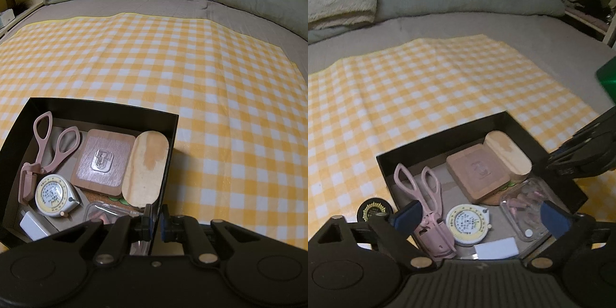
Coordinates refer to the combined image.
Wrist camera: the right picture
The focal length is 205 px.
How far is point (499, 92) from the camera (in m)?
0.450
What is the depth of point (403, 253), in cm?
6.6
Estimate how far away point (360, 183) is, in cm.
25.3
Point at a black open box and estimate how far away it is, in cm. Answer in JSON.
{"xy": [438, 136], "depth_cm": 25.7}
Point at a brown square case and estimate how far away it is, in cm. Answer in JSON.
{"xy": [479, 172], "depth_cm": 27.6}
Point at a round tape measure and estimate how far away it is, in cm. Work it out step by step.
Position in the image: (468, 225)
Edges: (448, 228), (489, 220)
Size in pixels = sqrt((489 - 448)**2 + (228 - 220)**2) = 42 px
Real size ~ 5.1 cm
Depth = focal length * real size / size in pixels = 205 * 5.1 / 42 = 24.9 cm
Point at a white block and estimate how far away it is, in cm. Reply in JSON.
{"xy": [497, 249], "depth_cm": 20.5}
